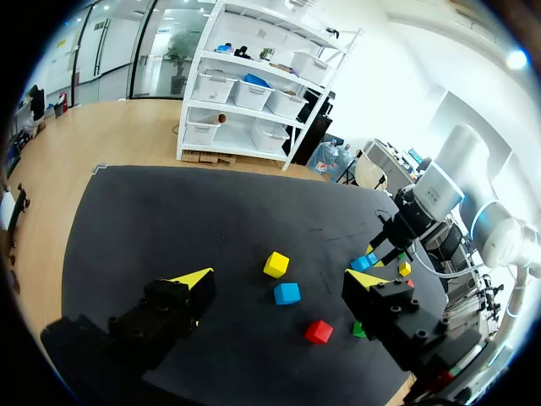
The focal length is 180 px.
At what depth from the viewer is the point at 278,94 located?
1.283 m

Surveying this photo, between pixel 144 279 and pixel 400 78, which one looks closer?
pixel 144 279

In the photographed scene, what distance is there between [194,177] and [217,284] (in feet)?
0.798

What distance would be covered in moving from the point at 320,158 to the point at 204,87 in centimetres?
152.0

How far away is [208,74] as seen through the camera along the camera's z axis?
3.141 ft

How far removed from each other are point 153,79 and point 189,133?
2.010 metres

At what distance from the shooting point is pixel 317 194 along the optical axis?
520 mm

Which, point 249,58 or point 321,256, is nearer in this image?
point 321,256

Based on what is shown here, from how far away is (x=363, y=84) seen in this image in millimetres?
1982

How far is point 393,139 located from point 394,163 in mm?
834

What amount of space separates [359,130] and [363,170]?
4.785 ft

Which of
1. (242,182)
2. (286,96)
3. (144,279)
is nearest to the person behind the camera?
(144,279)

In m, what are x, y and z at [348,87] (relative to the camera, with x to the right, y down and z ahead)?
(1.023, -1.739, 2.021)

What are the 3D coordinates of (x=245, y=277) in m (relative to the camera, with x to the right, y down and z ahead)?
(-0.054, 0.116, 0.271)

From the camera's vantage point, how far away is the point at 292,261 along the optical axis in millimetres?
328

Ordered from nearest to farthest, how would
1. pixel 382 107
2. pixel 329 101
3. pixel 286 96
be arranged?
1. pixel 286 96
2. pixel 329 101
3. pixel 382 107

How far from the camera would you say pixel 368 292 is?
7.4cm

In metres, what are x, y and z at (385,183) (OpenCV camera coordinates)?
(1.002, -0.213, 1.437)

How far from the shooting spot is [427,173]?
238mm

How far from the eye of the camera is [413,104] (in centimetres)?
220.5

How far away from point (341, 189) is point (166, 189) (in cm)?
55.0

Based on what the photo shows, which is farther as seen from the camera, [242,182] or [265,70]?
[265,70]

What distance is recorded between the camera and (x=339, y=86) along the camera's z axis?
2006 millimetres
